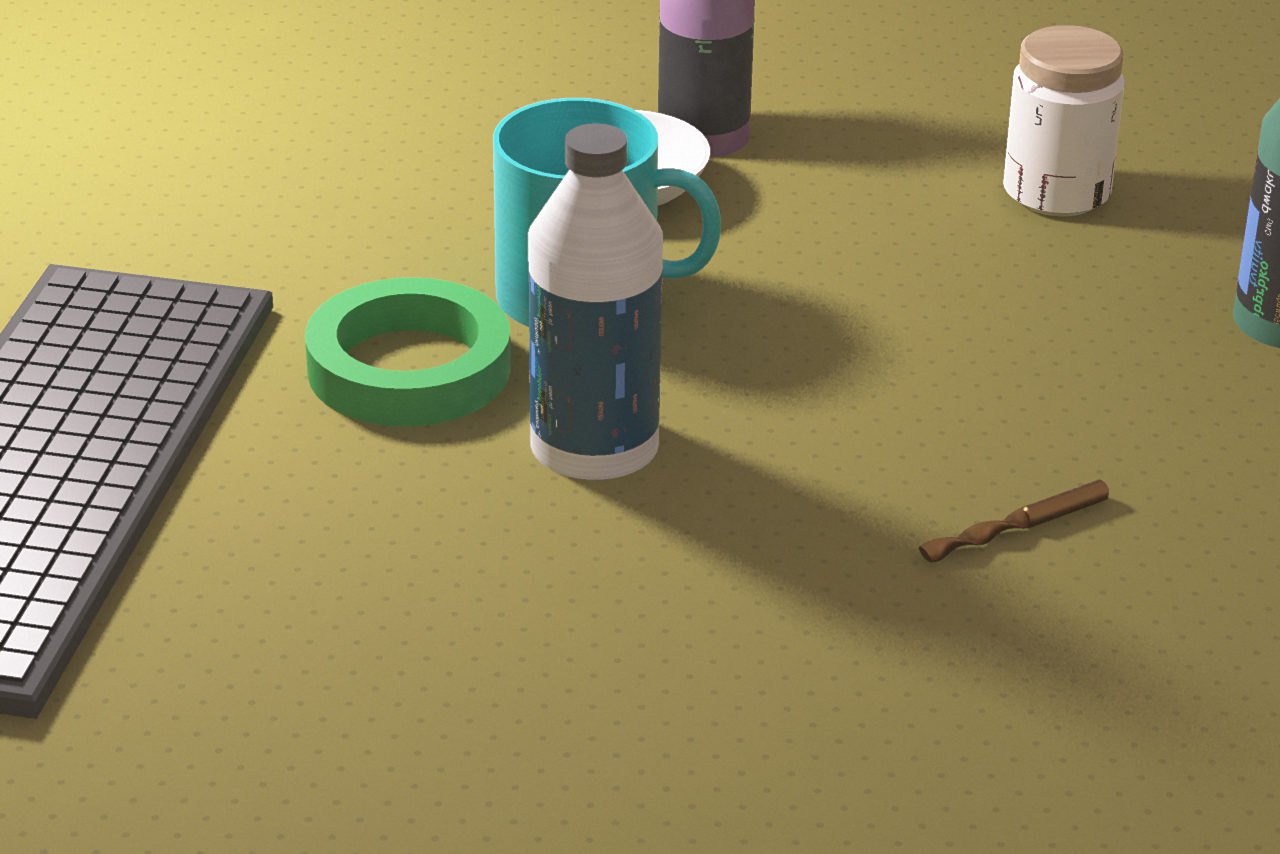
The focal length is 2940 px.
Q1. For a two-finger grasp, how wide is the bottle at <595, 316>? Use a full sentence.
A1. The bottle at <595, 316> is approximately 0.07 meters in width.

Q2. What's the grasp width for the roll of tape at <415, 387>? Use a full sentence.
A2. Measured across, the roll of tape at <415, 387> comes to 0.11 meters.

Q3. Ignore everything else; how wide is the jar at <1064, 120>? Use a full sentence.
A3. In reality, the jar at <1064, 120> is 0.06 meters wide.

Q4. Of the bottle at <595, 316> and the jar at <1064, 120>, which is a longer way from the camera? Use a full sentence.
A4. Out of the bottle at <595, 316> and the jar at <1064, 120>, the one further from the camera is the jar.

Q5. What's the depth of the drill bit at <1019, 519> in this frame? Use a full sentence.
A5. The drill bit at <1019, 519> lies at roughly 1.47 meters from the camera.

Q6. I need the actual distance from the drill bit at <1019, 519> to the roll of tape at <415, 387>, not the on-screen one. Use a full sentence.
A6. As the crow flies, the drill bit at <1019, 519> to the roll of tape at <415, 387> is 0.32 meters.

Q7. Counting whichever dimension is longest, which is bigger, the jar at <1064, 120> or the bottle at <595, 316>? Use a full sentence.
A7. If the jar at <1064, 120> and the bottle at <595, 316> were placed side by side, the bigger would be the bottle.

